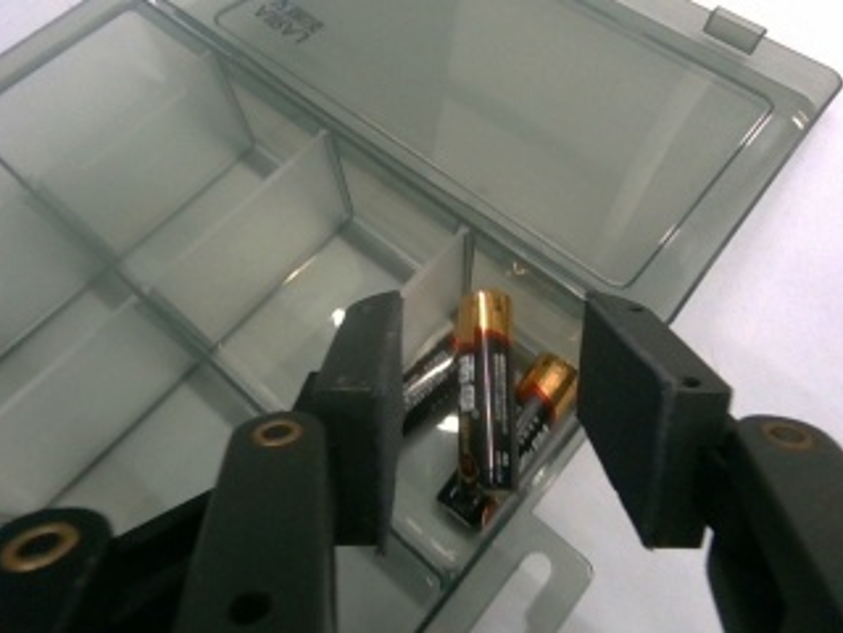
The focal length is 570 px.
- Pushing the lid from its left side in the image, would it travel toward the edge or the middle of the photo?
- The edge.
- Suppose the picture is drawn on a screen starting at its top row. Which shows up first, the lid or the battery at (483, 320)?
- The lid.
- If the image were mirrored left to right before planning, on which side, right or left, would the lid appear?
- Left.
